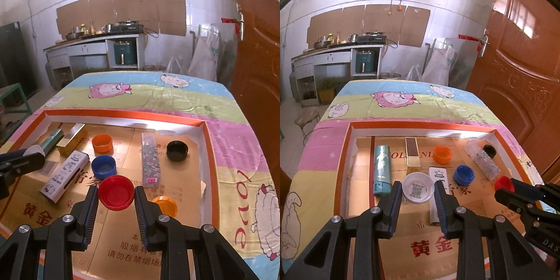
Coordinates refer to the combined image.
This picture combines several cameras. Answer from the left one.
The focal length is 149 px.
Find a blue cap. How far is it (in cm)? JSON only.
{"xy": [103, 166], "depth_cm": 18.5}
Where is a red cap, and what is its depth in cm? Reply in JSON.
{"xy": [117, 195], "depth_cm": 12.1}
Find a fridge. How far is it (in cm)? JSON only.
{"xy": [9, 56], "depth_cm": 153.7}
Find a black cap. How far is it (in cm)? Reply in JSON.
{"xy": [177, 150], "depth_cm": 18.8}
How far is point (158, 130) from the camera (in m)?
0.23
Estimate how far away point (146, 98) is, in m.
0.32
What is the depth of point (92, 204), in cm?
9.5
